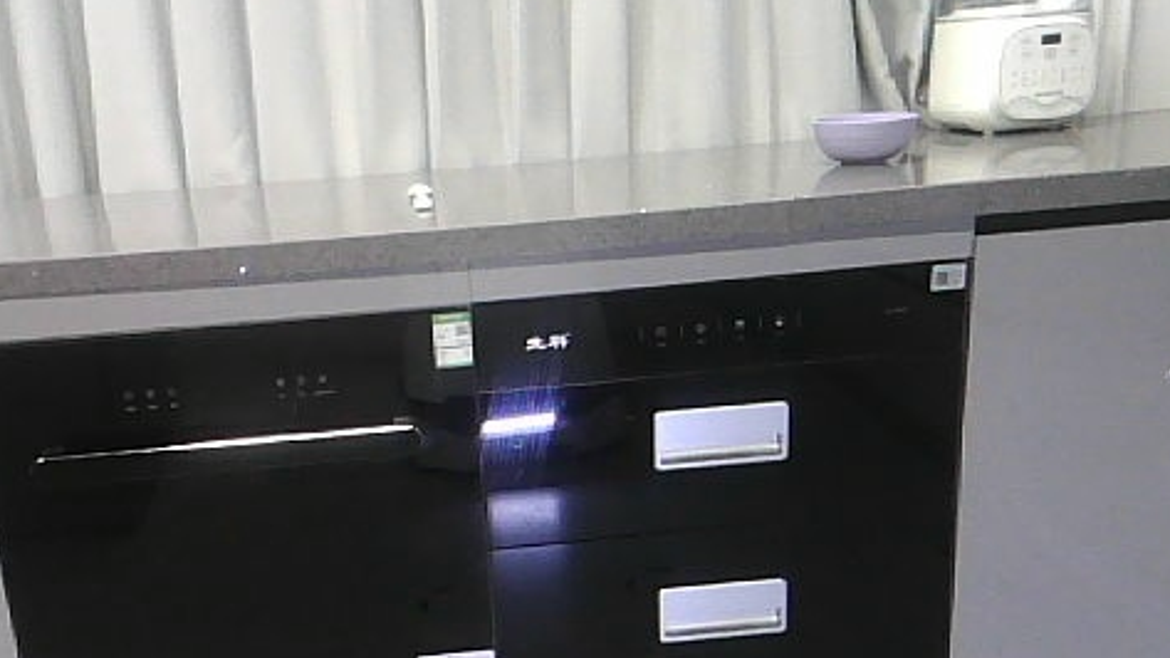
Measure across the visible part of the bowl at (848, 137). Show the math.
Physical span ≈ 11.8 cm
Endpoints: (815, 137), (911, 137)
Span in pixels = 911 - 815 = 96 px
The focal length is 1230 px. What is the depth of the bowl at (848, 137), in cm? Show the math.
Distance from the camera = focal length * physical span / span in pixels = 1230 * 11.8 / 96 = 151.2 cm
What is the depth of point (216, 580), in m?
1.516
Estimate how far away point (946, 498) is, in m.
1.553
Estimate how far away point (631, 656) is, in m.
1.602
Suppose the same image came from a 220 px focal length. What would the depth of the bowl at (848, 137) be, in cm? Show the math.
Distance from the camera = focal length * physical span / span in pixels = 220 * 11.8 / 96 = 27.0 cm
